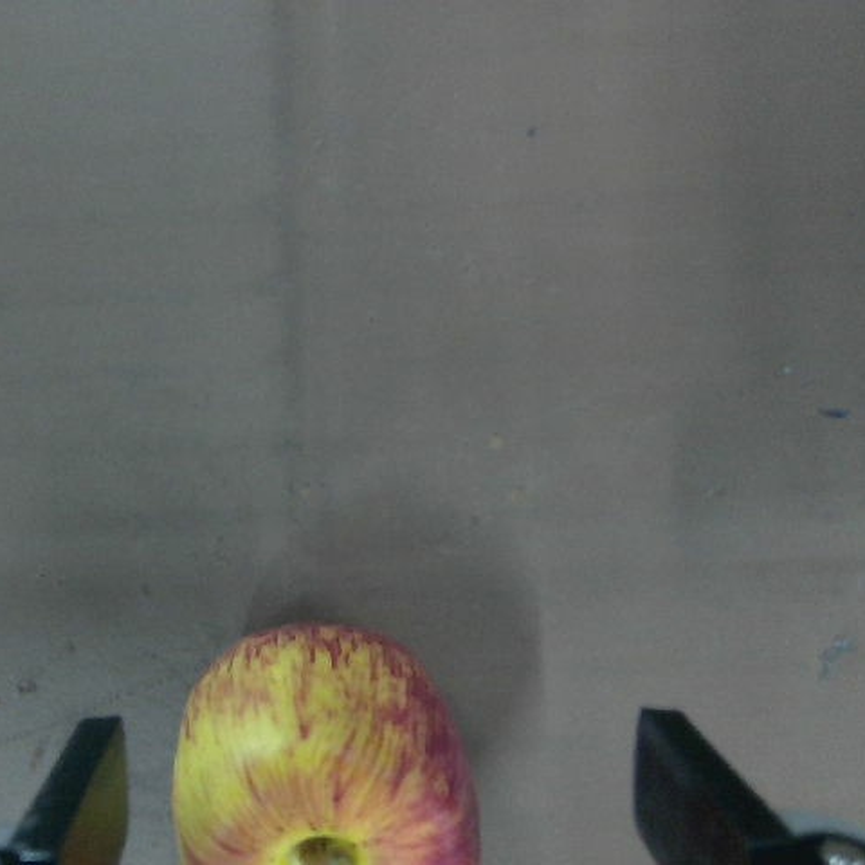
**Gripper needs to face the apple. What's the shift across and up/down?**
Left by 1.1 centimetres and down by 0.0 centimetres.

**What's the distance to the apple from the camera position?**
15.3 centimetres.

